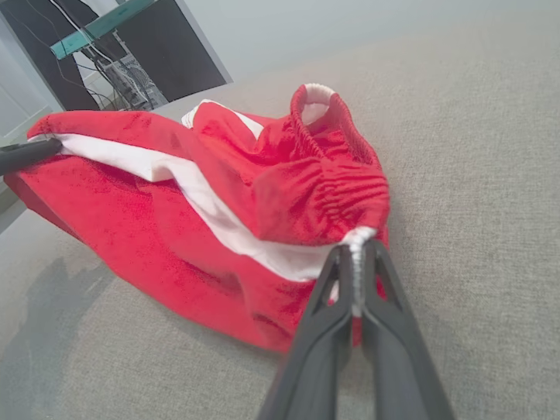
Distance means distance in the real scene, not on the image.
**Next, the distance between the point at column 93, row 188 and the point at column 530, row 43.**
About 32.8 cm apart.

**What's the camera's distance to the point at column 122, row 139?**
26.1 cm, roughly.

**Distance from the point at column 122, row 139 to the point at column 29, row 260?**
Straight line: 26.8 cm.

**depth from camera for the point at column 89, row 297**
It's 33.2 cm away.

